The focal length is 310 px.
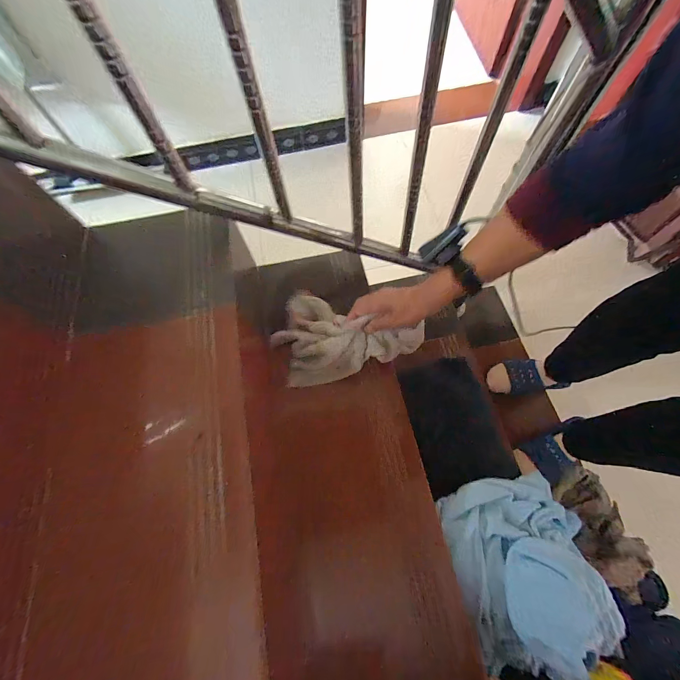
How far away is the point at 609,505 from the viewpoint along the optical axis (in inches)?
28.62

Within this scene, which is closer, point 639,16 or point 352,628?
point 639,16

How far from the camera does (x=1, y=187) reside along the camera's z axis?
1.361ft

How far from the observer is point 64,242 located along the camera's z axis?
1.603 ft

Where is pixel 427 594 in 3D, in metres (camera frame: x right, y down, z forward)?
(0.163, 0.472, 0.571)

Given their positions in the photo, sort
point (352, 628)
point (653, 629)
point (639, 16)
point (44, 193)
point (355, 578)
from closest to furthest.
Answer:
point (639, 16) < point (44, 193) < point (352, 628) < point (355, 578) < point (653, 629)

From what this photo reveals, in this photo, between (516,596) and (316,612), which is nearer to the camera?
(516,596)

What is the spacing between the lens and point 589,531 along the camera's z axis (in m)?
0.686

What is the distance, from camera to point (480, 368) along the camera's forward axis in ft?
2.934

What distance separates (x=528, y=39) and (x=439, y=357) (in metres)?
0.691

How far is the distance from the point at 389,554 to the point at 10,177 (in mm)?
873

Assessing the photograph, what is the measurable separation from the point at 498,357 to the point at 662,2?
2.283 ft

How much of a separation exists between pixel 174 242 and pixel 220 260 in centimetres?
8.6

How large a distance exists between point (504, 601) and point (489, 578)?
31 mm

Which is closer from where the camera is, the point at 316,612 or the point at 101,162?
the point at 101,162

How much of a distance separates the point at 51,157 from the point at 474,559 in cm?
80.2

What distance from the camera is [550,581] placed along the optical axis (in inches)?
19.22

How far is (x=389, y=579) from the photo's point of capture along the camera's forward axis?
1.943 ft

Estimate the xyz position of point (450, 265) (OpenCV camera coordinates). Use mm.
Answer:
(156, -104, 432)

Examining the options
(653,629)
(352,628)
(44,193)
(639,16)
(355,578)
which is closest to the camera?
(639,16)

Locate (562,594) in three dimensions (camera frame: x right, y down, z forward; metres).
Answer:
(0.344, 0.395, 0.478)

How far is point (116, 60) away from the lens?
0.295m

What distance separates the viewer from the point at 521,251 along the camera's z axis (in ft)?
1.304
